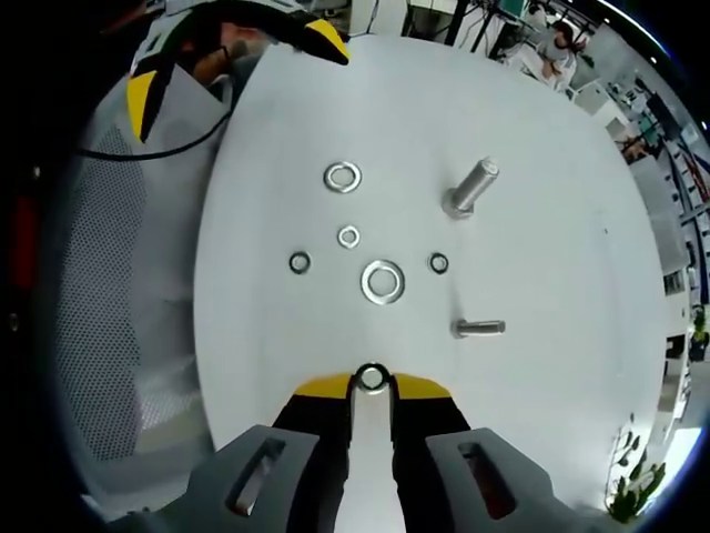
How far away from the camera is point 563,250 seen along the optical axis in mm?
213

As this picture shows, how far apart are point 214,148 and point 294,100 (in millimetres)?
115

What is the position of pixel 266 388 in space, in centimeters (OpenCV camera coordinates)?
(-7.7, 9.2, 16.0)

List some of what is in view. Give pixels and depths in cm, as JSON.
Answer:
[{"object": "small washer", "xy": [373, 378], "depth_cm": 12.4}]

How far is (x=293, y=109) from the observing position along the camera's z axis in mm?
225

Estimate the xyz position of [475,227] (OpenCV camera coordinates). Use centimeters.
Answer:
(10.7, -4.3, 20.6)

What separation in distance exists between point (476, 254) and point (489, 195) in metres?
0.07

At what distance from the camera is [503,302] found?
0.19 meters

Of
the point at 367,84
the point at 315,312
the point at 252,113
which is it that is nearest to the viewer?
the point at 315,312

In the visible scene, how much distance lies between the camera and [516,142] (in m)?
0.25

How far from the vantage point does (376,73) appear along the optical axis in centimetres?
25.6

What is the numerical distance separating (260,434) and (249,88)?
1.288 feet

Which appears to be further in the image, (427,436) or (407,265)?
(407,265)

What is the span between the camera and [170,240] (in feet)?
0.58

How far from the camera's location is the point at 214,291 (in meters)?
0.17

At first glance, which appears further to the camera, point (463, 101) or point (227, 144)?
point (463, 101)

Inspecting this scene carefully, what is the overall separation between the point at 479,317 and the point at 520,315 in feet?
0.17

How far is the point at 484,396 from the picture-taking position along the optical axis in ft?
0.56
